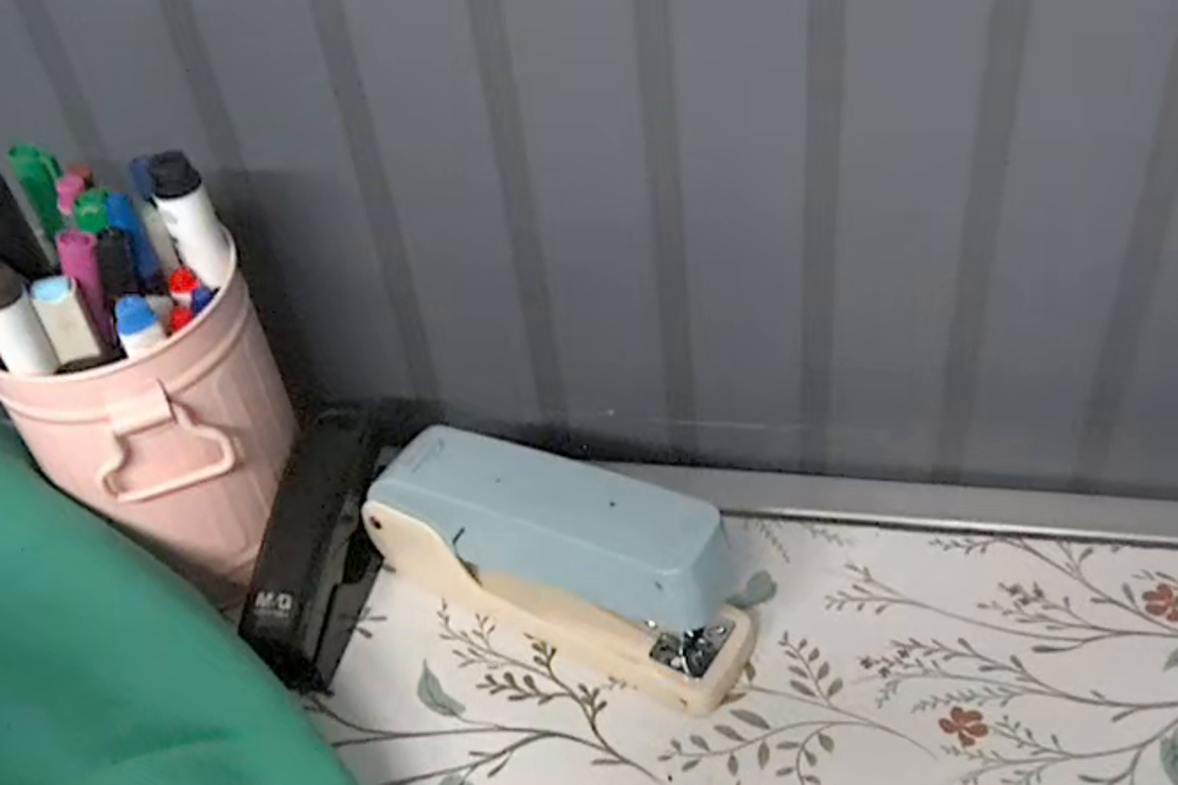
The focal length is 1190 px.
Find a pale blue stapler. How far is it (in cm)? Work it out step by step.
Location: (586, 557)
Opposite edges: (384, 469), (756, 634)
Size in the image = sqrt((756 - 384)**2 + (634 - 469)**2) = 407 px
True size ~ 14.7 cm
Depth = focal length * true size / size in the image = 1190 * 14.7 / 407 = 43.0 cm
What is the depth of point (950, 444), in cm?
49.2
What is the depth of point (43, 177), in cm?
41.1
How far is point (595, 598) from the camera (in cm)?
40.6
